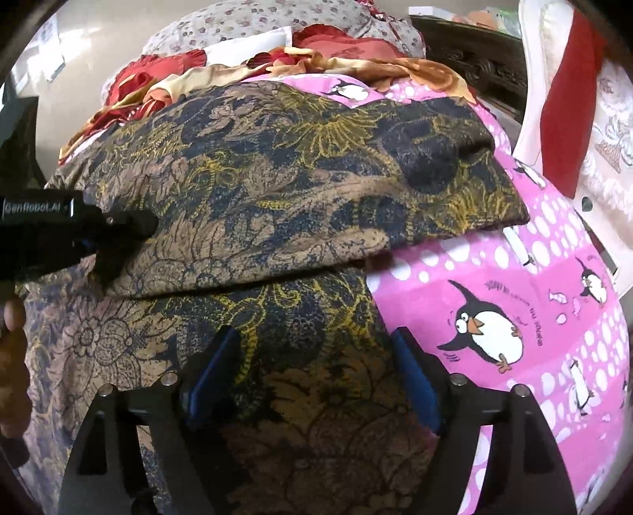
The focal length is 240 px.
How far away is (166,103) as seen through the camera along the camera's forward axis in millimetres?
251

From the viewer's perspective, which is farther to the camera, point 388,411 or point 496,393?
point 388,411

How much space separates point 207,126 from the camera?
17.5 cm

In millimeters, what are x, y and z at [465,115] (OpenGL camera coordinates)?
(103, 104, -122)

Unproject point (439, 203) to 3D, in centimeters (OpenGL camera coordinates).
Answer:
(6.8, 3.5, -12.0)

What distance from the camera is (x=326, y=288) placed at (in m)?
0.115

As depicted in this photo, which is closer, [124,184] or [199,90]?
[124,184]

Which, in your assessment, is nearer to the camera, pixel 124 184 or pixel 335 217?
pixel 335 217

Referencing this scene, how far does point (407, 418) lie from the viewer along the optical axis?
0.082 metres

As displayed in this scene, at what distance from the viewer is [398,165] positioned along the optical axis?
122mm

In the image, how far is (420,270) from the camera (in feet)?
0.428

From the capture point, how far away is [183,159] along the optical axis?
0.161 m

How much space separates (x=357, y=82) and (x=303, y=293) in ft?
0.872

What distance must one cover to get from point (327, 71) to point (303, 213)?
0.346 metres

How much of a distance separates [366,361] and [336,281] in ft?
0.133

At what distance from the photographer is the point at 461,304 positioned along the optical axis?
0.379 ft

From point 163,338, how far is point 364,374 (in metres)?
0.100
